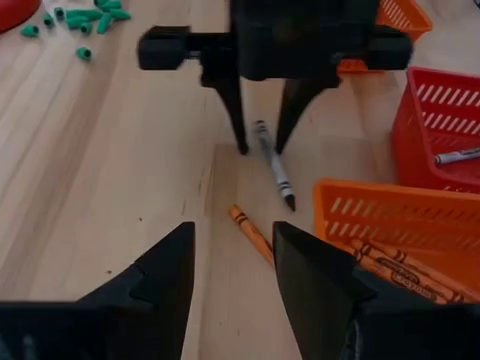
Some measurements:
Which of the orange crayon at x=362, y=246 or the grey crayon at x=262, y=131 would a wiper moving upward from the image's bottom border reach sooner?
the orange crayon
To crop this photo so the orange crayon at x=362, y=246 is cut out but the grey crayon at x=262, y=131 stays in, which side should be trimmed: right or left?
right
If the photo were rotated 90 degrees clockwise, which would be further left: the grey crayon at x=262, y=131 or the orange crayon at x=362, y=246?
the orange crayon
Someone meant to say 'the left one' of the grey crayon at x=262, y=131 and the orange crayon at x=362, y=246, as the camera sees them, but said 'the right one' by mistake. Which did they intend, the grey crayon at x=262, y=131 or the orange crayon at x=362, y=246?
the grey crayon
